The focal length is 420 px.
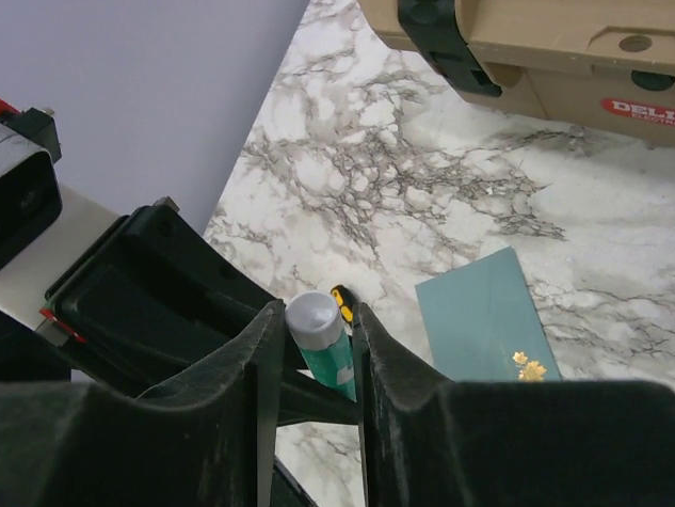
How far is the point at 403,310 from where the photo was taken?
463 mm

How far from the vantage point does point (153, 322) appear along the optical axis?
0.162 meters

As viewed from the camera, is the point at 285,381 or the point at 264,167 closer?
the point at 285,381

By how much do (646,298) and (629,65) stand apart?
0.651 feet

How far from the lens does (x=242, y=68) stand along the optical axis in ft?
2.417

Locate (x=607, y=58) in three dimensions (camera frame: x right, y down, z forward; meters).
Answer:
(0.144, -0.104, 0.220)

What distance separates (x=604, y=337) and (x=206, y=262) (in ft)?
1.066

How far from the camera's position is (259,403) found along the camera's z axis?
0.096 meters

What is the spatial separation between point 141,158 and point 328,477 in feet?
1.830

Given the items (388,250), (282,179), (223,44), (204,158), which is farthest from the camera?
(204,158)

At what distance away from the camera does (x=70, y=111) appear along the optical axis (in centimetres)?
59.8

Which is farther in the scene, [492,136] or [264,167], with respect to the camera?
[264,167]

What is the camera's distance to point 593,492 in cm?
2.9

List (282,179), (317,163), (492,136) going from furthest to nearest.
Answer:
(282,179) > (317,163) > (492,136)

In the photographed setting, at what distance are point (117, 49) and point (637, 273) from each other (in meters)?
0.701

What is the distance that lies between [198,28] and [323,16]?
0.202m

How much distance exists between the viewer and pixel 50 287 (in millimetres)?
162

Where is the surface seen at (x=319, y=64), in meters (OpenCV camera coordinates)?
(-0.029, -0.300, 0.664)

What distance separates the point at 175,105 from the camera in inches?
27.05

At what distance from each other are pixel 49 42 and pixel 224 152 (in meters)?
0.295

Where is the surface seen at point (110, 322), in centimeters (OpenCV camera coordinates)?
(-8.4, 2.6, 15.3)

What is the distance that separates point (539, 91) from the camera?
1.159ft

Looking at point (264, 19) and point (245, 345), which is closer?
point (245, 345)
